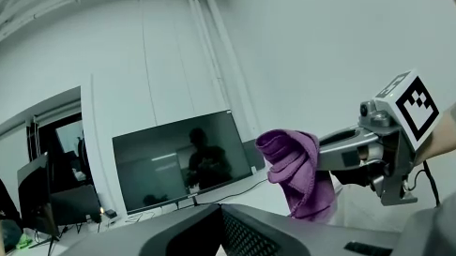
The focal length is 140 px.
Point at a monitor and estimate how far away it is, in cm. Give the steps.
Pixel: (167, 163)
Opposite edges: (170, 123), (190, 195)
Size in pixels = √((190 − 170)² + (195 − 123)²) = 75 px
Actual size ≈ 35.5 cm
Distance = focal length × actual size / size in pixels = 140 × 35.5 / 75 = 66.3 cm
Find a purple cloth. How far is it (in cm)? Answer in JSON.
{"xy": [296, 170], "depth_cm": 15.6}
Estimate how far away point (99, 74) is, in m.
0.91
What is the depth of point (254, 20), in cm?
100.8
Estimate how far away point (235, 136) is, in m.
0.74
